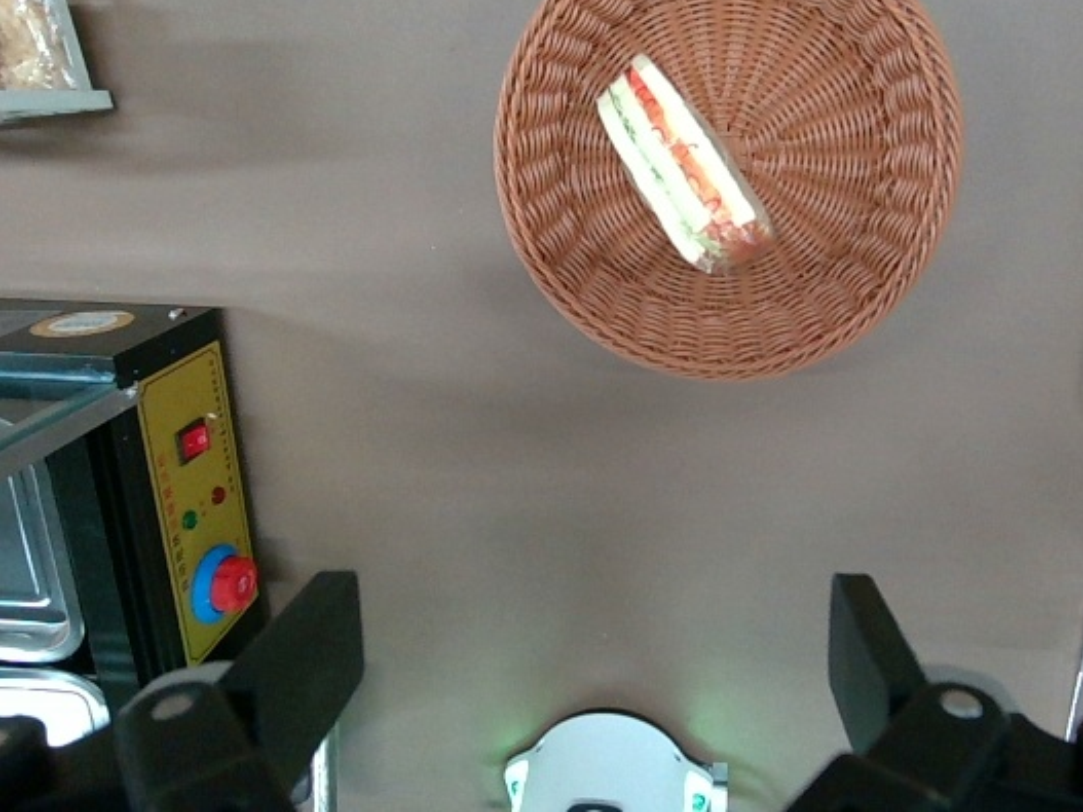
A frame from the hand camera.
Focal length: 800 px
The true width of the sandwich is 5.4 cm.
Between the reddish-brown wicker basket and the sandwich, the more distant from the lens is the reddish-brown wicker basket.
